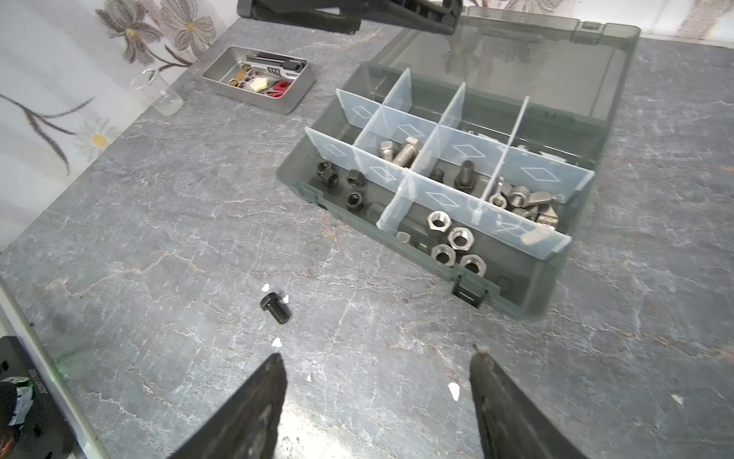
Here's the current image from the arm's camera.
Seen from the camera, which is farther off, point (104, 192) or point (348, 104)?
point (104, 192)

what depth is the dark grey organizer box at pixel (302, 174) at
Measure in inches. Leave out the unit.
13.2

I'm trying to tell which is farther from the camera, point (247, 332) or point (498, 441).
point (247, 332)

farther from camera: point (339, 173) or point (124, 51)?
point (124, 51)

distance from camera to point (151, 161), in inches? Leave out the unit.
17.6

